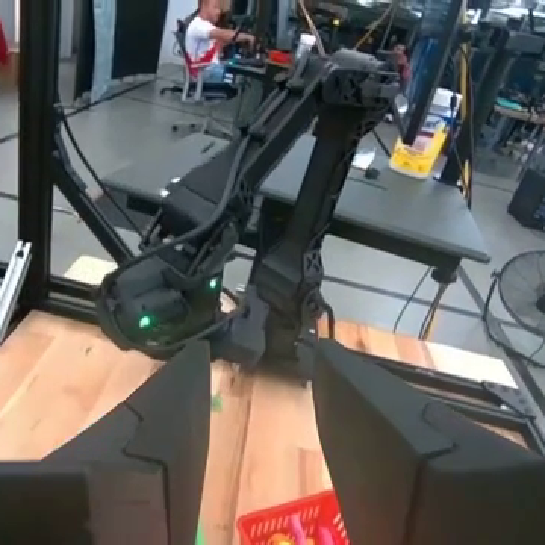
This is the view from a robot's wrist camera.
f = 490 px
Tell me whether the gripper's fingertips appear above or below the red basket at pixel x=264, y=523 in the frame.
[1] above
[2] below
[1] above

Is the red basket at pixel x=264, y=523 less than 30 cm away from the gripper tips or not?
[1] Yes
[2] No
[2] No

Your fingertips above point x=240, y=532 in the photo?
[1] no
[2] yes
[2] yes

